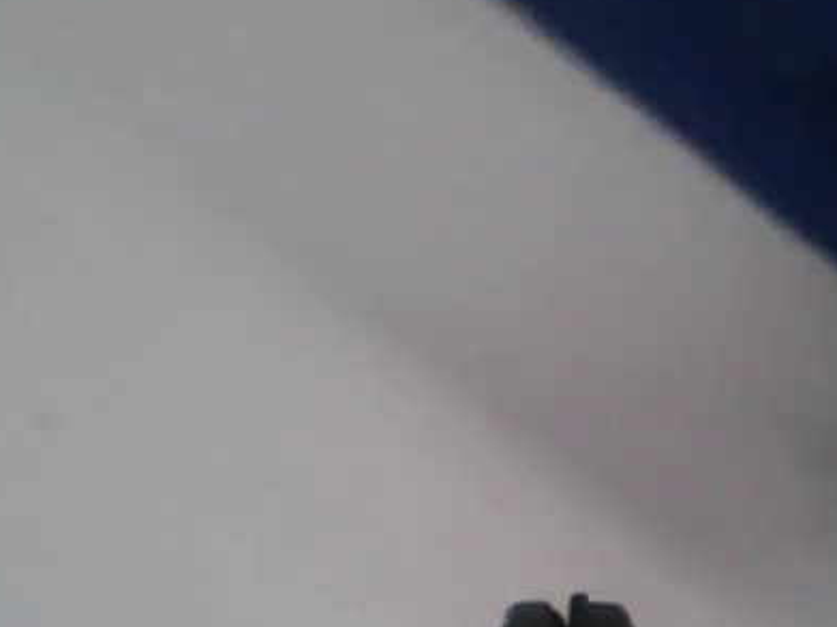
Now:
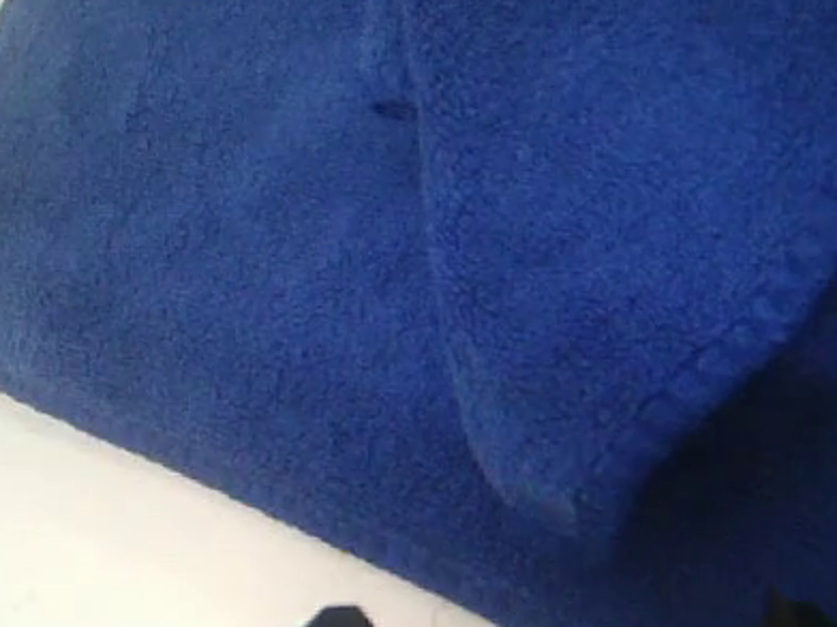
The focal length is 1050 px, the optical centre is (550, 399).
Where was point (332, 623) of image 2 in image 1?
on the gripper
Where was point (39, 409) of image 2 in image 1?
out of view
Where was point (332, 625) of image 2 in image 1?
on the gripper
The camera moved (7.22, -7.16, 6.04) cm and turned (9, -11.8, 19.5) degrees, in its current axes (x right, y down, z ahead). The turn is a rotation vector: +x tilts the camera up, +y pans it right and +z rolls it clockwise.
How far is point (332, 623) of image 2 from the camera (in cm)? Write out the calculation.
In image 1: it moves with the camera, so can't triangulate
Estimated depth ≈ 10.9 cm
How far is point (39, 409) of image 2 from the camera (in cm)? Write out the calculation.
In image 1: out of view, so can't triangulate
Estimated depth ≈ 20.8 cm
